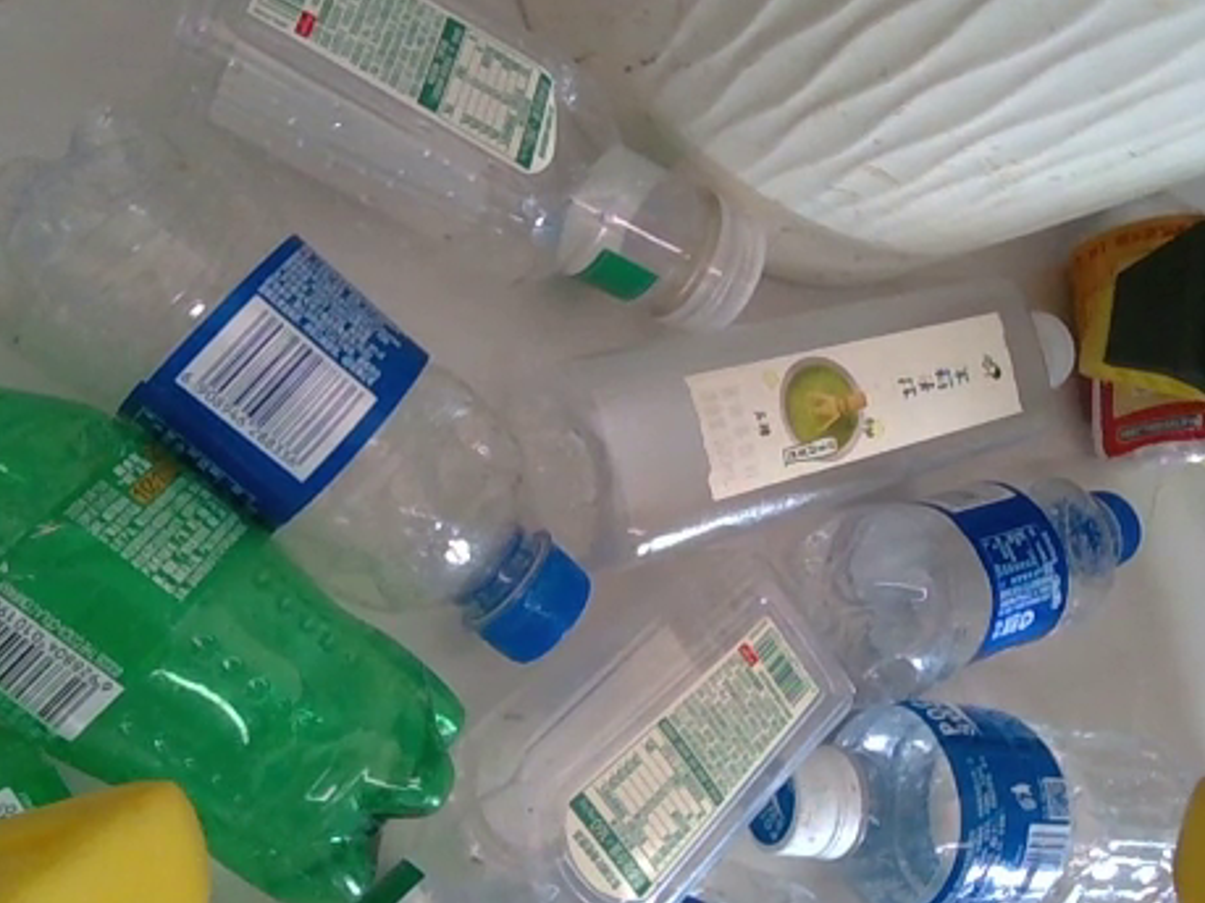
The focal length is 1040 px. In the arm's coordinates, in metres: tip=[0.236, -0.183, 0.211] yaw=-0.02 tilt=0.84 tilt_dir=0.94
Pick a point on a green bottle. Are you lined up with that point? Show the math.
Green bottle: pixel (59, 563)
Spot straight below the gripper: (327, 747)
Error right in the image ~ -0.052 m
Error up in the image ~ 0.036 m
Image right, in the arm's axes = (cos(yaw), sin(yaw)) = (cos(-0.02), sin(-0.02)) = (1.000, -0.020)
Image up, in the arm's axes = (-sin(yaw), cos(yaw)) = (0.020, 1.000)
Move = error right * image right + error up * image up = -0.052 * (1.000, -0.020) + 0.036 * (0.020, 1.000) = (-0.051, 0.037) m
New position = tip + move = (0.236, -0.183) + (-0.051, 0.037) = (0.185, -0.146) m
Length of the move = sqrt((-0.051)**2 + 0.037**2) = 0.063 m
Lined up (within 0.02 m)? 0.063 >= 0.02, so no
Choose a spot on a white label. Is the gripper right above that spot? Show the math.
White label: pixel (783, 418)
Spot straight below the gripper: (327, 747)
Error right in the image ~ 0.113 m
Error up in the image ~ 0.080 m
Image right, in the arm's axes = (cos(yaw), sin(yaw)) = (cos(-0.02), sin(-0.02)) = (1.000, -0.020)
Image up, in the arm's axes = (-sin(yaw), cos(yaw)) = (0.020, 1.000)
Move = error right * image right + error up * image up = 0.113 * (1.000, -0.020) + 0.080 * (0.020, 1.000) = (0.115, 0.078) m
New position = tip + move = (0.236, -0.183) + (0.115, 0.078) = (0.351, -0.105) m
Length of the move = sqrt(0.115**2 + 0.078**2) = 0.139 m
Lined up (within 0.02 m)? 0.139 >= 0.02, so no
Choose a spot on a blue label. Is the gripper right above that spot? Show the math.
Blue label: pixel (292, 371)
Spot straight below the gripper: (327, 747)
Error right in the image ~ -0.013 m
Error up in the image ~ 0.078 m
Image right, in the arm's axes = (cos(yaw), sin(yaw)) = (cos(-0.02), sin(-0.02)) = (1.000, -0.020)
Image up, in the arm's axes = (-sin(yaw), cos(yaw)) = (0.020, 1.000)
Move = error right * image right + error up * image up = -0.013 * (1.000, -0.020) + 0.078 * (0.020, 1.000) = (-0.011, 0.078) m
New position = tip + move = (0.236, -0.183) + (-0.011, 0.078) = (0.225, -0.105) m
Length of the move = sqrt((-0.011)**2 + 0.078**2) = 0.079 m
Lined up (within 0.02 m)? 0.079 >= 0.02, so no
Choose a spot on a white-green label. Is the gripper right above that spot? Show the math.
White-green label: pixel (334, 3)
Spot straight below the gripper: (327, 747)
Error right in the image ~ -0.010 m
Error up in the image ~ 0.161 m
Image right, in the arm's axes = (cos(yaw), sin(yaw)) = (cos(-0.02), sin(-0.02)) = (1.000, -0.020)
Image up, in the arm's axes = (-sin(yaw), cos(yaw)) = (0.020, 1.000)
Move = error right * image right + error up * image up = -0.010 * (1.000, -0.020) + 0.161 * (0.020, 1.000) = (-0.007, 0.161) m
New position = tip + move = (0.236, -0.183) + (-0.007, 0.161) = (0.229, -0.022) m
Length of the move = sqrt((-0.007)**2 + 0.161**2) = 0.161 m
Lined up (within 0.02 m)? 0.161 >= 0.02, so no
